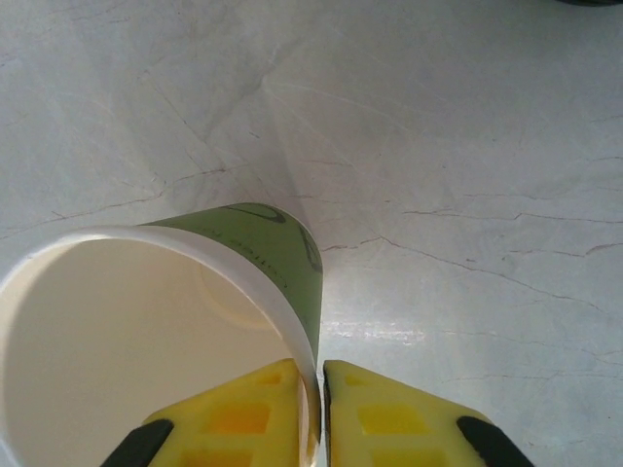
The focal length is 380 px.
Question: Is the pointing axis of your fingers within 4.4 cm of the lidless green-and-cream paper cup?
Answer: nope

Question: What's the along-axis gap between the gripper tips and the lidless green-and-cream paper cup (cm)? Round it.
Answer: 4

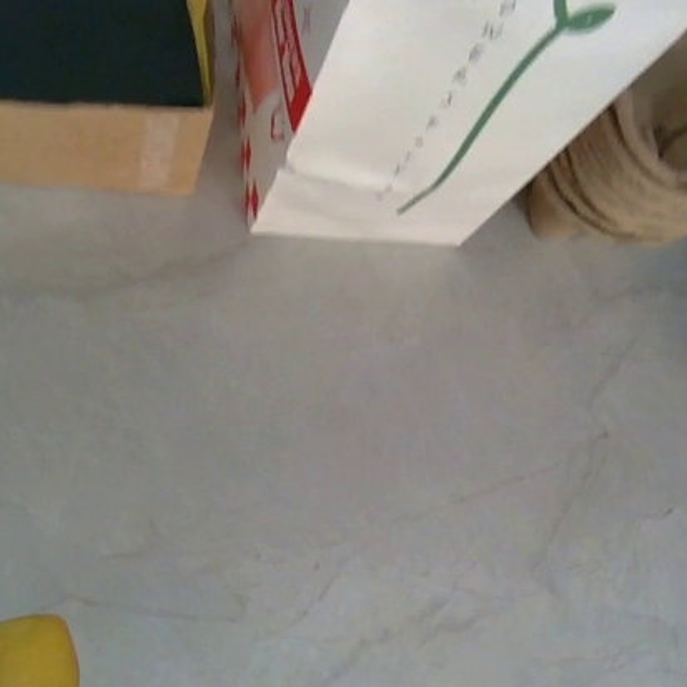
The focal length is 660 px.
Question: Is the pointing axis of your fingers within 3.1 cm of the white paper bag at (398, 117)?
Answer: nope

Question: What's the along-axis gap between the gripper tips and the white paper bag (cm)? Round it.
Answer: 18

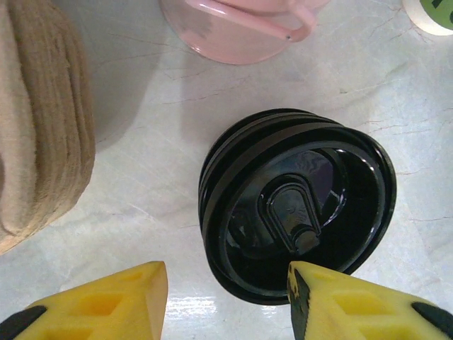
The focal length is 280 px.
Question: What's the along-axis gap between the gripper tips and the black lid (cm)? Round it.
Answer: 5

